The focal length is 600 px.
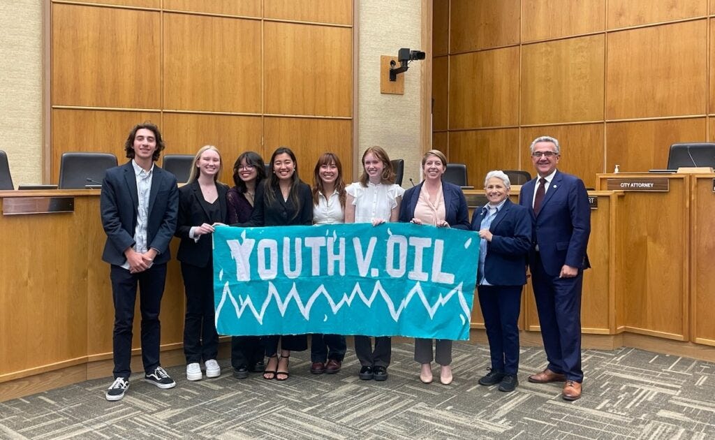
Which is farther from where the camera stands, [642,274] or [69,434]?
[642,274]

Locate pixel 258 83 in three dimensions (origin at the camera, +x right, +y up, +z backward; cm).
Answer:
(-100, 138, -611)

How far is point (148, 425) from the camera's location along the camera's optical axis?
2766 millimetres

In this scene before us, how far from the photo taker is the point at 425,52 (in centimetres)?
653

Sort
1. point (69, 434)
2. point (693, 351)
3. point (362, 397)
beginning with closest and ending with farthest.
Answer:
1. point (69, 434)
2. point (362, 397)
3. point (693, 351)

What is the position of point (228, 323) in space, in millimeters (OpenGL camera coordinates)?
(-723, -582, -3387)

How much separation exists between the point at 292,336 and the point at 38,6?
4.02 m

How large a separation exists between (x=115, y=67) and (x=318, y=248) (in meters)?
3.39

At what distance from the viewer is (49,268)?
3256 millimetres

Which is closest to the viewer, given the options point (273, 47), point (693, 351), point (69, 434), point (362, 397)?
point (69, 434)

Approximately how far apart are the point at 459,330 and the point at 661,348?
175 cm

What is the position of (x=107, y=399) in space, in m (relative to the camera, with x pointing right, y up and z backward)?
(-1.29, -0.93, -3.11)

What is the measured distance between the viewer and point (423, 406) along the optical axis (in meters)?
3.02

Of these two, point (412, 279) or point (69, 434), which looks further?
point (412, 279)

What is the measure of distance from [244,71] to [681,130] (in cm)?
478

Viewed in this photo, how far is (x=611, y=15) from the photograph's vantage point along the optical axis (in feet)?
23.2

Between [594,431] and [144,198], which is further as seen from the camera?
[144,198]

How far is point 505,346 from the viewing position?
333 centimetres

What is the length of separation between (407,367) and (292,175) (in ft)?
4.55

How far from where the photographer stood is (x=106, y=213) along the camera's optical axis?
122 inches

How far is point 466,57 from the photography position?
859 centimetres

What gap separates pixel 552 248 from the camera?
320cm

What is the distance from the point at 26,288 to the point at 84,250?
362 millimetres
